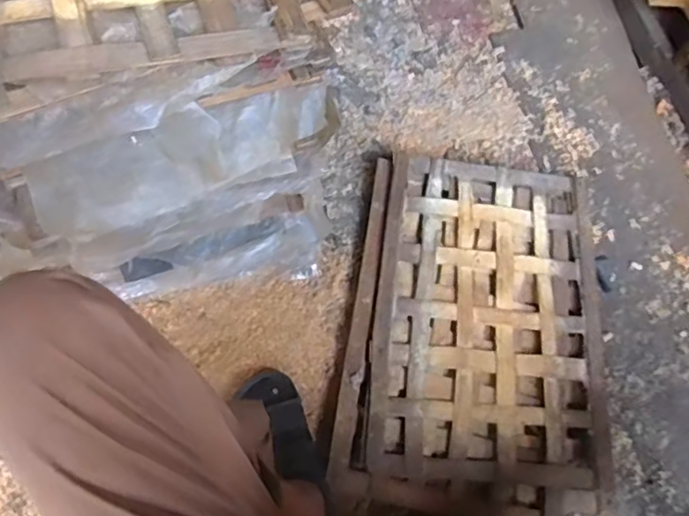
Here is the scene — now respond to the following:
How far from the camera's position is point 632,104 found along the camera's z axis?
1094 mm

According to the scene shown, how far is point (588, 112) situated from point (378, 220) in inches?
18.53

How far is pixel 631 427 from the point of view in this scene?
0.87 meters

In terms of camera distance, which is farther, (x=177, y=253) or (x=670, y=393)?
(x=670, y=393)

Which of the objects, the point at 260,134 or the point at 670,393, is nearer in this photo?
the point at 260,134

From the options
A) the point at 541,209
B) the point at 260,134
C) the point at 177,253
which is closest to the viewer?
the point at 260,134

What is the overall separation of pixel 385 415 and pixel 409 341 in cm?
11.3

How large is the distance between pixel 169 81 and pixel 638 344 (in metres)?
0.80

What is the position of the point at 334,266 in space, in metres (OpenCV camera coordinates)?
(-0.018, 0.015, 0.888)

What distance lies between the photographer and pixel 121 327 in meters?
0.37

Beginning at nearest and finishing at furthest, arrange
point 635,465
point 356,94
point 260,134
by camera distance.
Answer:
point 260,134 < point 635,465 < point 356,94

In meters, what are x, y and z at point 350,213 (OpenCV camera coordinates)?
(0.008, -0.072, 0.939)

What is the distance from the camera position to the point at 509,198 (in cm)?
96.1

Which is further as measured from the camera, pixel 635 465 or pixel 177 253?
pixel 635 465

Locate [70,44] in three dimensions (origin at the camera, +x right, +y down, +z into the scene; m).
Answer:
(-0.235, -0.183, 0.469)

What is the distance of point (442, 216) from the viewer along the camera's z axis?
3.045 feet

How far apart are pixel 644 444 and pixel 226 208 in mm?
704

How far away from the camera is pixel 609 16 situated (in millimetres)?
1159

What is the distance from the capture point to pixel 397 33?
3.823ft

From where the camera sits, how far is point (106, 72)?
468 mm

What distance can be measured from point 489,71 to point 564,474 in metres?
0.75

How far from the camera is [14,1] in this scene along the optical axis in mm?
481

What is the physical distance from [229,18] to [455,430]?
0.60 m
